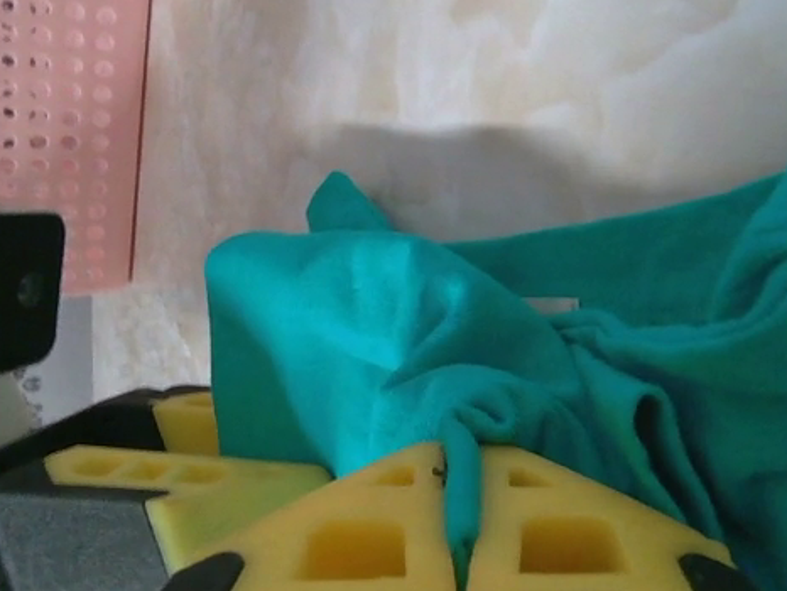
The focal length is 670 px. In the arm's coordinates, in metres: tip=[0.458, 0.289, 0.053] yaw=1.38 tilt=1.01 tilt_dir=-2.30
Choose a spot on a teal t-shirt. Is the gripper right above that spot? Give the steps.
Teal t-shirt: at (765, 358)
Going straight down, the gripper lands at: (635, 433)
Gap right in the picture ≈ 0.030 m
Gap up in the picture ≈ 0.019 m
Picture right, in the arm's axes = (cos(yaw), sin(yaw)) = (cos(1.38), sin(1.38)) = (0.190, 0.982)
Picture up, in the arm's axes = (-sin(yaw), cos(yaw)) = (-0.982, 0.190)
Move = gap right * picture right + gap up * picture up = 0.030 * (0.190, 0.982) + 0.019 * (-0.982, 0.190) = (-0.013, 0.033) m
New position = tip + move = (0.458, 0.289) + (-0.013, 0.033) = (0.445, 0.322) m
Distance to move = sqrt((-0.013)^2 + 0.033^2) = 0.035 m
Lined up (within 0.02 m)? 0.035 >= 0.02, so no
